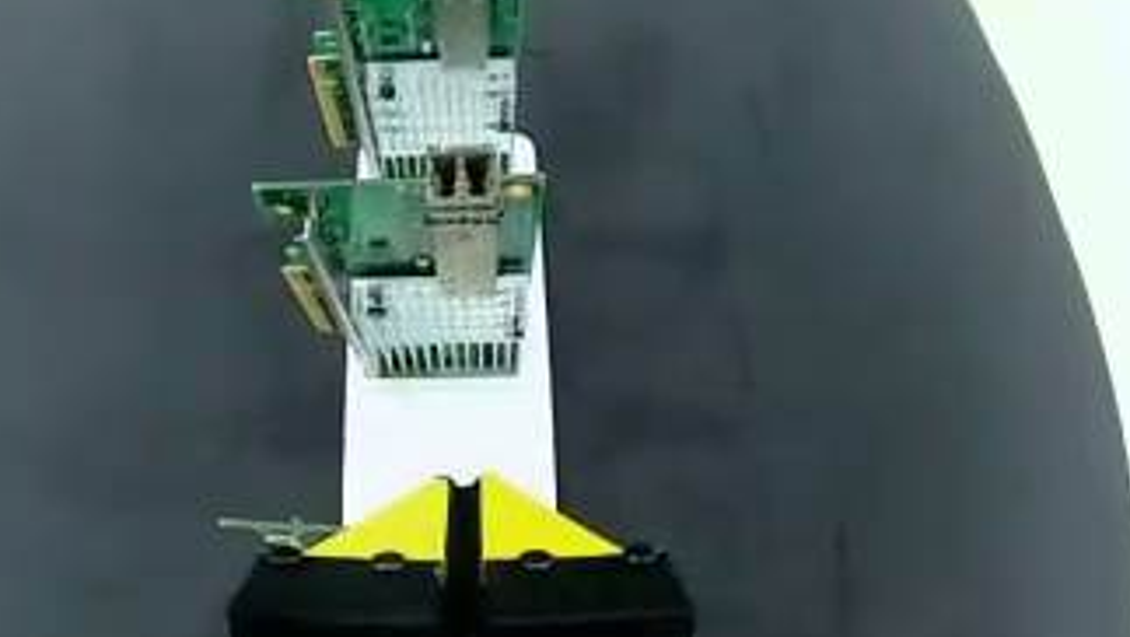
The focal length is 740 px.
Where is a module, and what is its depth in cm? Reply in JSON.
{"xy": [411, 68], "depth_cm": 23.1}
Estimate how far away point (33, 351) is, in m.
0.290
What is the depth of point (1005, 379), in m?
0.273
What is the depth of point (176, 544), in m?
0.252
